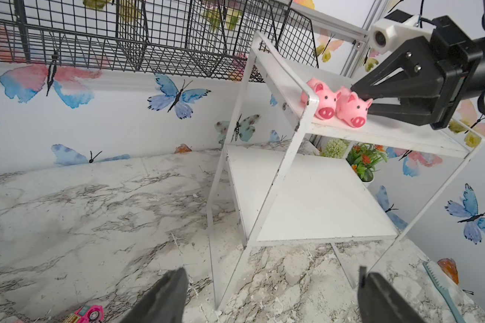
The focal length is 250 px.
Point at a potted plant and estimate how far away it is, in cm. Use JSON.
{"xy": [365, 155], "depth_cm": 64.6}
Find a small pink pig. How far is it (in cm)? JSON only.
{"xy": [328, 96], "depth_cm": 24.3}
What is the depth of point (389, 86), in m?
0.233
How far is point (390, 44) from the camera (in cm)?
29.6
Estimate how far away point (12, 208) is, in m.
0.404
